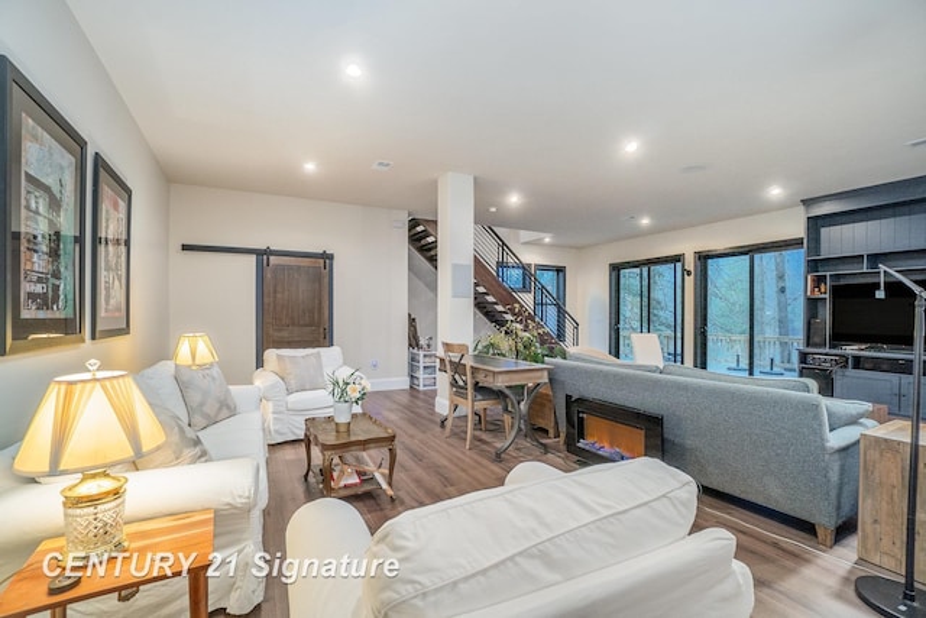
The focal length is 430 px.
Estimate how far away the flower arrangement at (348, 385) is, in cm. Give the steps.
Edge pixels: (326, 385), (369, 385)
Actual size ≈ 28.8 cm
Size in the image = 369 − 326 = 43 px
Distance from the camera = focal length × actual size / size in the image = 430 × 28.8 / 43 = 288.0 cm
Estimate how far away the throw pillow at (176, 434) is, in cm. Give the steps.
Edge pixels: (137, 459), (205, 459)
Actual size ≈ 30.0 cm
Size in the image = 205 − 137 = 68 px
Distance from the camera = focal length × actual size / size in the image = 430 × 30.0 / 68 = 189.7 cm
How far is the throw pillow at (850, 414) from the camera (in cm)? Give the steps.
Edge pixels: (825, 408), (872, 408)
Actual size ≈ 27.7 cm
Size in the image = 872 − 825 = 47 px
Distance from the camera = focal length × actual size / size in the image = 430 × 27.7 / 47 = 253.4 cm
